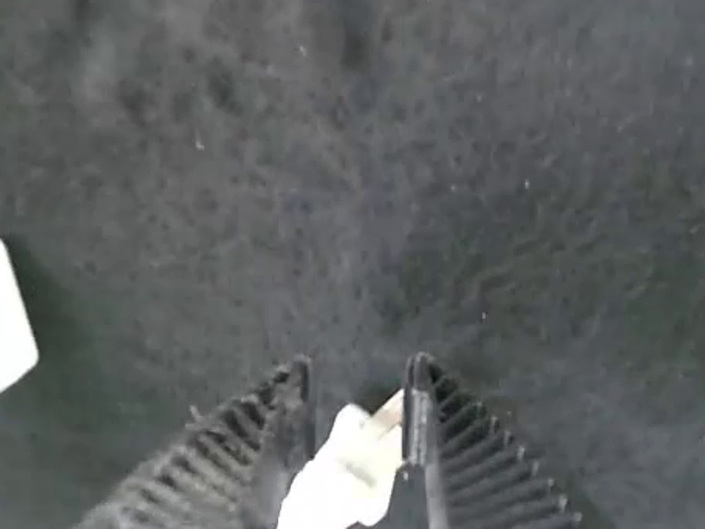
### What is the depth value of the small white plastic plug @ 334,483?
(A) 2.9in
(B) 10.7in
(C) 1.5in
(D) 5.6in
(D)

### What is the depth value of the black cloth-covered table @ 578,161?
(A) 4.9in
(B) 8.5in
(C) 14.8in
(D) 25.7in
(A)

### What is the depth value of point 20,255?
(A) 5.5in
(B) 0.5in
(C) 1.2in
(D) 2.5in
(A)

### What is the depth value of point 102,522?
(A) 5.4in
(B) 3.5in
(B)

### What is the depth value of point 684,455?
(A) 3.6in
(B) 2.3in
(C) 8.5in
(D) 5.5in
(D)

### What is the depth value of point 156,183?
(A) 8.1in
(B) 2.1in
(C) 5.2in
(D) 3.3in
(C)

